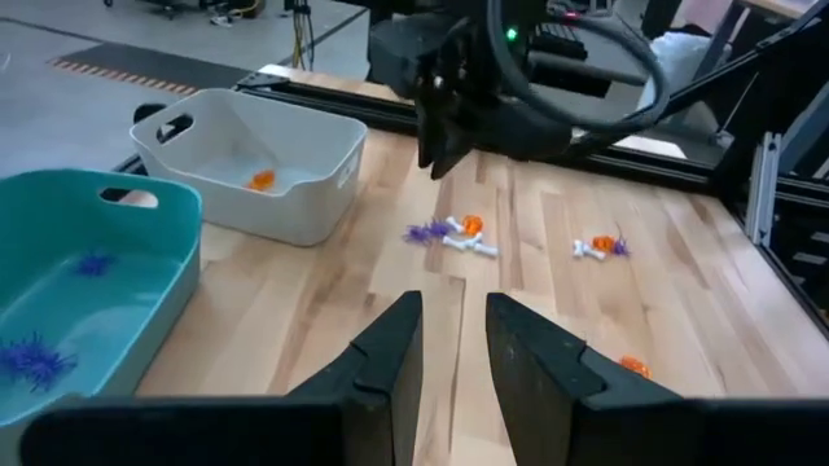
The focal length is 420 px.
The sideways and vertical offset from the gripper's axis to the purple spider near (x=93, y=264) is 28.2 centimeters to the left and 8.5 centimeters down.
